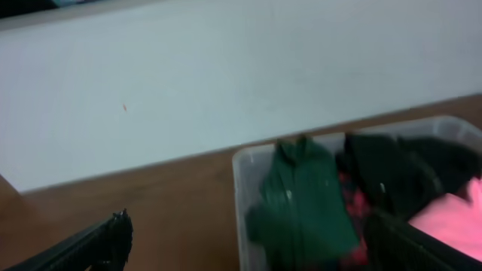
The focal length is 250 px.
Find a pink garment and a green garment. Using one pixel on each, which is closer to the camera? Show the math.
Pink garment: pixel (449, 220), depth ≈ 27.4 cm
Green garment: pixel (298, 223), depth ≈ 30.4 cm
Comparison: 27.4 < 30.4
Closer to the camera: pink garment
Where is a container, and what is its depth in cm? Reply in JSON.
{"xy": [449, 128], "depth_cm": 40.3}
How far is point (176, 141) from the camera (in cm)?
62.9
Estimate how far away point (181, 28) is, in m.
0.498
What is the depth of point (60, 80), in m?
0.511
